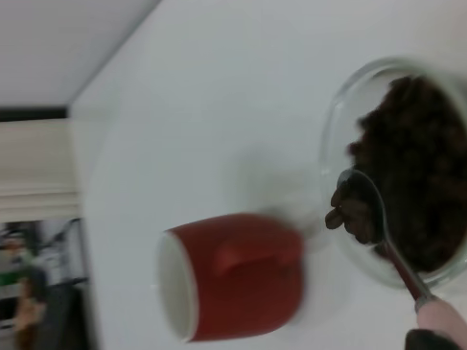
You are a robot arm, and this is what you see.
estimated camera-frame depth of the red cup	374 millimeters
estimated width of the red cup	106 millimeters
